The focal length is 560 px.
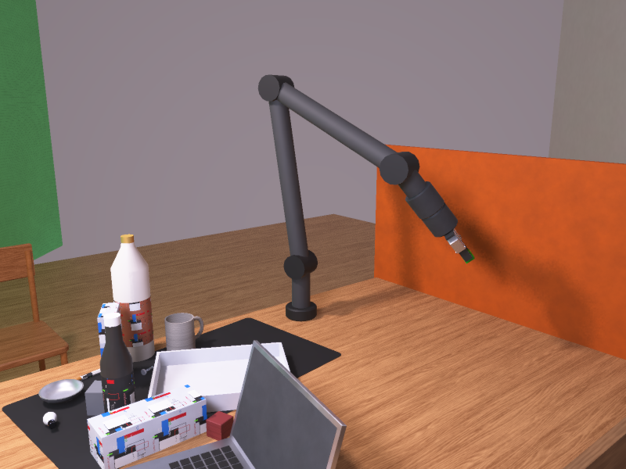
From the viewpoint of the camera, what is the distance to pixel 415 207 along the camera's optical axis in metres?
1.312

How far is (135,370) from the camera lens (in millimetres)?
1328

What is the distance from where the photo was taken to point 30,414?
3.751 ft

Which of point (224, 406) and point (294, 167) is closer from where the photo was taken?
point (224, 406)

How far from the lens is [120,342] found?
3.481 ft

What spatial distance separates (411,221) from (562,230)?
20.26 inches

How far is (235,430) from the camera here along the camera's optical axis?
1.031 meters

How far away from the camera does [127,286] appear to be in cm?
132.6

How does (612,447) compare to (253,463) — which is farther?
(253,463)

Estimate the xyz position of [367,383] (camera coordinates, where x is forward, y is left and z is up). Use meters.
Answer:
(1.271, -0.124, -0.341)

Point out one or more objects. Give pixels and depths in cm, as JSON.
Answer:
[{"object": "block", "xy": [219, 425], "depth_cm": 104.5}, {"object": "bowl", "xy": [61, 391], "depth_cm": 122.6}, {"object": "bottle", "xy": [116, 366], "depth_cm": 105.1}, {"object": "bulb", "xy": [50, 420], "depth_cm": 109.0}]

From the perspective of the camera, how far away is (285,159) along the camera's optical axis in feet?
5.099

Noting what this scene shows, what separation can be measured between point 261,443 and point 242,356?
0.449 m

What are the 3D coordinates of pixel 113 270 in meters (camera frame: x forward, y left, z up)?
(1.329, 0.478, -0.085)

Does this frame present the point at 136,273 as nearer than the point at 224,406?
No

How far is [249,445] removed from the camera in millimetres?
977

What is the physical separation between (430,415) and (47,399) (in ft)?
2.615

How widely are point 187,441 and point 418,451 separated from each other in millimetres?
434
